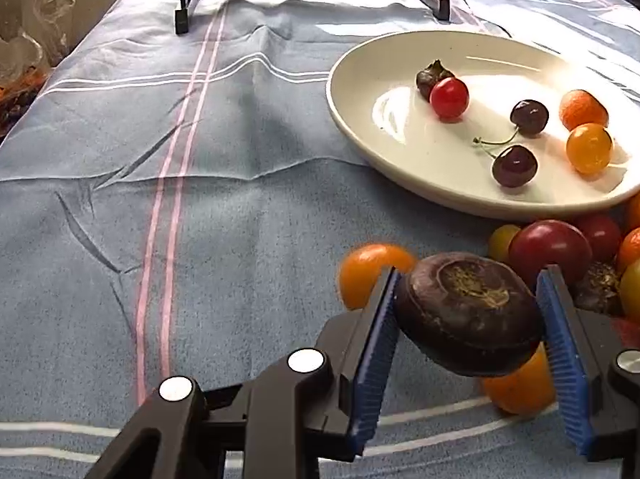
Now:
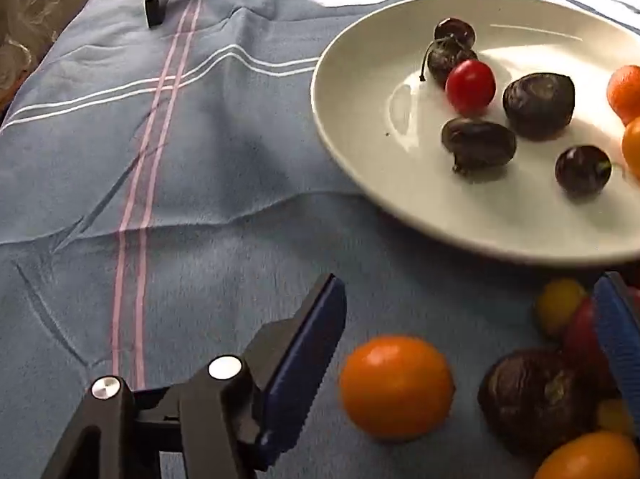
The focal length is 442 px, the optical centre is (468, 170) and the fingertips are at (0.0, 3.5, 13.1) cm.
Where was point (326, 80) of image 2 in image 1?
[337, 84]
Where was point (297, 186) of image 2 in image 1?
[311, 154]
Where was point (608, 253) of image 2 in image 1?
[544, 208]
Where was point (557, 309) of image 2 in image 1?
[500, 245]
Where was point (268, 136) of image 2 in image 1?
[288, 121]
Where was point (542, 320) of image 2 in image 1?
[490, 254]
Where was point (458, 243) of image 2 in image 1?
[433, 197]
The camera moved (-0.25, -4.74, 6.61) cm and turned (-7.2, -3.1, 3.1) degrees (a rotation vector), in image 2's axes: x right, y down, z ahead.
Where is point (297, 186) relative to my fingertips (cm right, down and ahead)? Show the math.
Match in image 1: (311, 154)
Lens distortion: small
Without the rotation = (311, 154) rotated by (7.2, 3.1, -3.1) degrees = (334, 107)
Parallax in y = 107 - 186 = -79 px
Pixels from centre = 107 - 170 = -63 px
Depth = (focal length · move down - pixels from centre · move ahead) / parallax = (442 · (-4.74) - (-63) · 6.61) / (-79) = (-2095.08 - (-416.43)) / (-79) = -1678.65 / (-79) = 21.2 cm
Right of the camera ≈ -8.7 cm
Down from the camera ≈ 0.8 cm
Offset = (right, down, depth) - fingertips = (-8.7, 0.8, 21.2) - (0.0, 3.5, 13.1) = (-8.7, -2.7, 8.1) cm
Would the fingertips close on that exact spot? no
